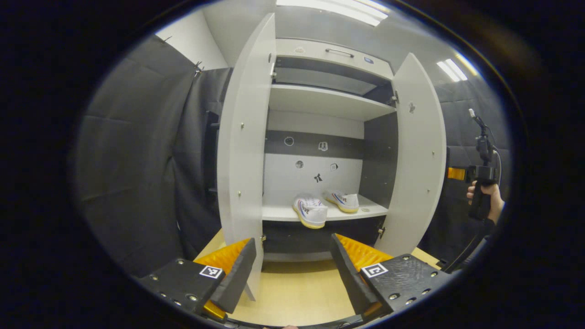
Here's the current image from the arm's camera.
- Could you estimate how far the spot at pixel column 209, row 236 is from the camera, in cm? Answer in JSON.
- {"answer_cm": 87.2}
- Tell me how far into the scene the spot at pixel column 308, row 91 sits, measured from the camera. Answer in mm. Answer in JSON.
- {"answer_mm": 424}
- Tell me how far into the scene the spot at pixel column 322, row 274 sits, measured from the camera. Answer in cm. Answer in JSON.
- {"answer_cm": 44.7}
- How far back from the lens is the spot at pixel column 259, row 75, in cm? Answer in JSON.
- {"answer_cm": 21.7}
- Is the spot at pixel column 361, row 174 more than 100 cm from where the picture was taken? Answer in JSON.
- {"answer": false}
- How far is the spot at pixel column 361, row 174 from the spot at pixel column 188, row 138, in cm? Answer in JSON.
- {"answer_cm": 113.2}
